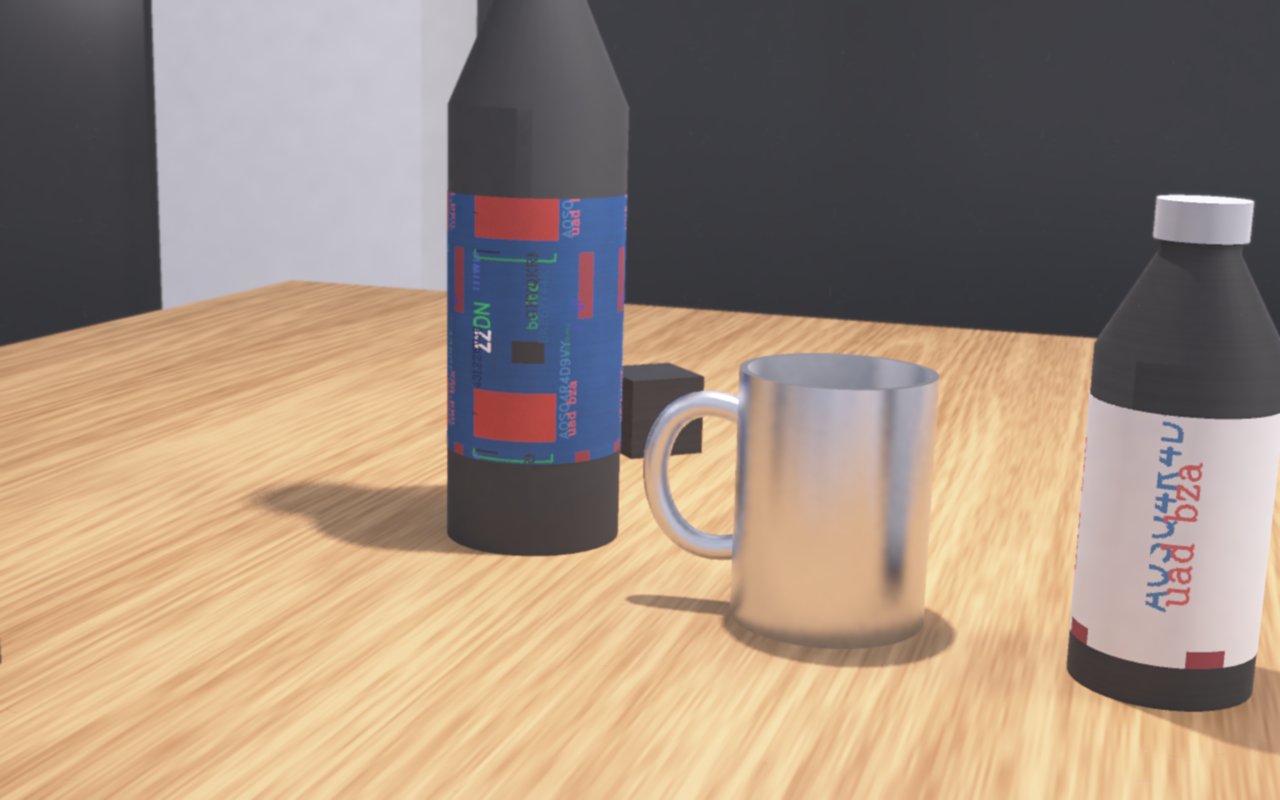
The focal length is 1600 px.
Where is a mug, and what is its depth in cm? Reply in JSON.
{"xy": [817, 495], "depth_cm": 56.4}
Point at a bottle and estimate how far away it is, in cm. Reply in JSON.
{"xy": [1179, 473], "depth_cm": 51.0}
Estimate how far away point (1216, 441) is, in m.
0.506
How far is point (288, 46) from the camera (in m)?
3.021
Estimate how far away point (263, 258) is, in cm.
312.3
